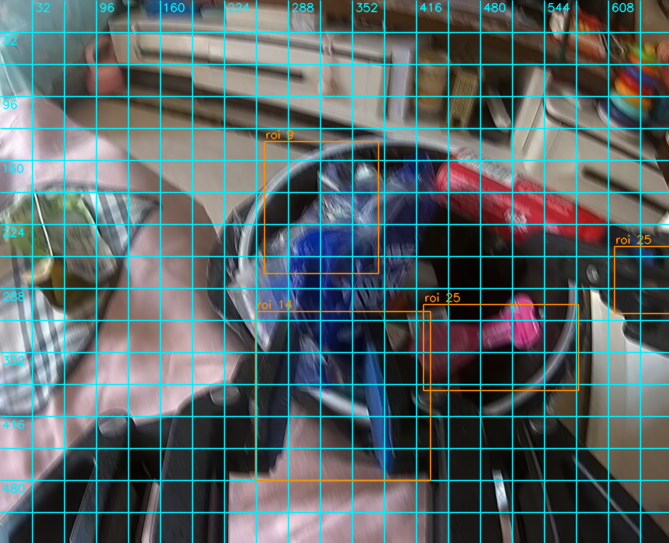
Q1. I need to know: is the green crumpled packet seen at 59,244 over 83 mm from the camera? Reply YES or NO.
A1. YES

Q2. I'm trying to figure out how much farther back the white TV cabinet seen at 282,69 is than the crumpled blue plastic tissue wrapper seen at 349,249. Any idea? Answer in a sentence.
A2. The white TV cabinet seen at 282,69 is farther from the camera than the crumpled blue plastic tissue wrapper seen at 349,249 by 834 mm.

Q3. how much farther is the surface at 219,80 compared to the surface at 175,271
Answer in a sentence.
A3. Depth-wise, the surface at 219,80 exceeds the surface at 175,271 by 859 mm.

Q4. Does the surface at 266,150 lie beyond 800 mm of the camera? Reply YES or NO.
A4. YES

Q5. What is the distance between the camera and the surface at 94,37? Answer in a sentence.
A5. The surface at 94,37 has a depth from the camera of 1046 mm.

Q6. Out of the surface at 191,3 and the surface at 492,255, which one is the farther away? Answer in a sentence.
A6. In this photo, of the surface at 191,3 and the surface at 492,255, the more distant one is the surface at 191,3.

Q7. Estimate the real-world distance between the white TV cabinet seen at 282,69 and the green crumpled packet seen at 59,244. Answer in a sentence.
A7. Measured in 3D, the distance from the white TV cabinet seen at 282,69 to the green crumpled packet seen at 59,244 is 948 mm.

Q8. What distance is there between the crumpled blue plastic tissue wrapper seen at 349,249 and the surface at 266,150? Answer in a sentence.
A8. Measured point to point, the crumpled blue plastic tissue wrapper seen at 349,249 and the surface at 266,150 are 1021 mm apart.

